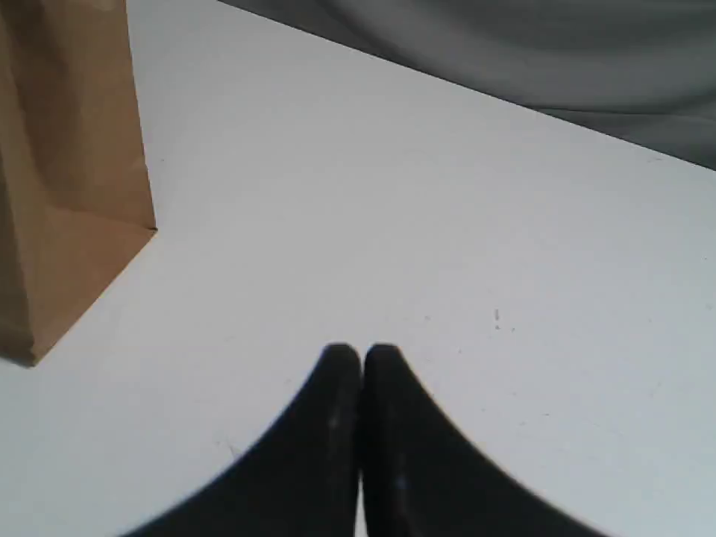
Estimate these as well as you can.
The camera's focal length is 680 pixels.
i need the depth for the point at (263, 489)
Looks like 7.1 cm.
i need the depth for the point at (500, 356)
Looks like 48.6 cm.
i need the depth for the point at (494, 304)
Looks like 52.1 cm.
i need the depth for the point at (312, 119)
Looks like 65.9 cm.
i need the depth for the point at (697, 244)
Looks like 61.7 cm.
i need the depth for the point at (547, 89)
Looks like 125.3 cm.
